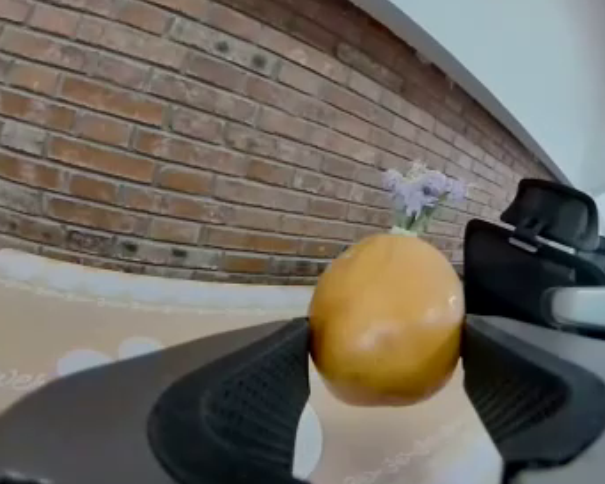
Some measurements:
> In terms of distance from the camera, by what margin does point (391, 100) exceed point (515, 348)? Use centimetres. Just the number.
62.0
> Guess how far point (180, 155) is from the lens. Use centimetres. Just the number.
56.7
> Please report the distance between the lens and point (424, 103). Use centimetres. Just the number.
71.8
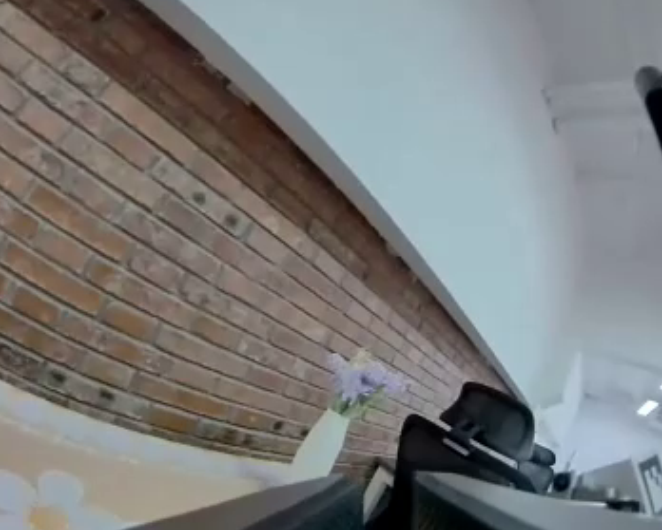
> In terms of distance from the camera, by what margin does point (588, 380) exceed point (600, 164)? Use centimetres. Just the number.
241.2
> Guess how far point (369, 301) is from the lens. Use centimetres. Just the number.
92.3
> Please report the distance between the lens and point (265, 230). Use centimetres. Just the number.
72.3
